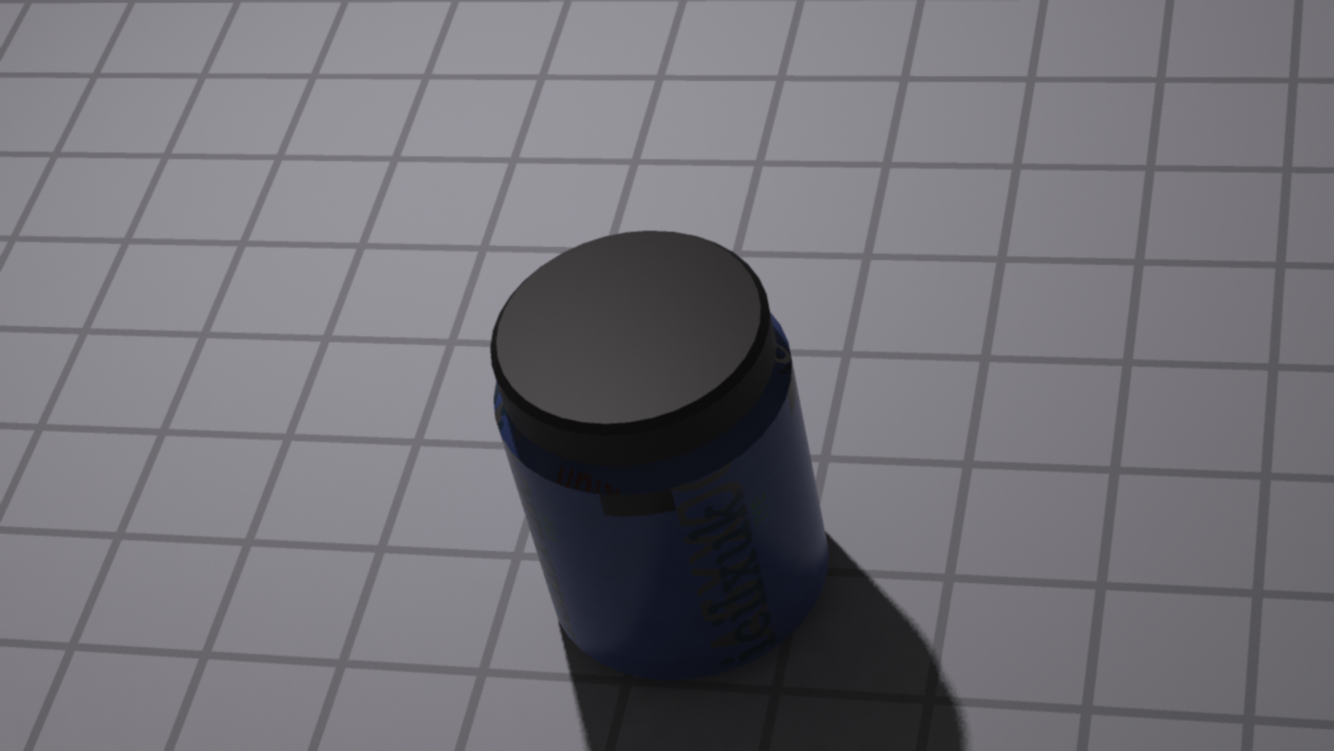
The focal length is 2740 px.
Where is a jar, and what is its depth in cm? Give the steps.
Pixel: (660, 454)
Endpoints: (612, 235), (701, 676)
Size in the image = √((701 − 612)² + (676 − 235)²) = 450 px
True size ≈ 11.6 cm
Distance from the camera = focal length × true size / size in the image = 2740 × 11.6 / 450 = 70.6 cm
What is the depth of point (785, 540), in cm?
69.0
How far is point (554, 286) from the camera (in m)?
0.680
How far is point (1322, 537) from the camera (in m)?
0.712
